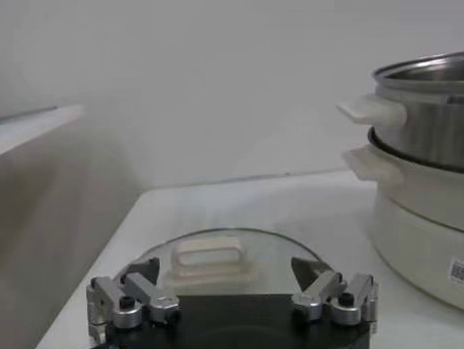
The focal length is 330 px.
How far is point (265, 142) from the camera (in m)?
0.681
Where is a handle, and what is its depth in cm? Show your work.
Pixel: (372, 110)
Endpoints: (337, 107), (405, 113)
Apparent span = √((405 - 337)² + (113 - 107)²) = 68 px
Real span ≈ 7.1 cm
Distance = focal length × real span / apparent span = 330 × 7.1 / 68 = 34.5 cm
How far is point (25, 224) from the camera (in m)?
0.813
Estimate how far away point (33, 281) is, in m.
0.880
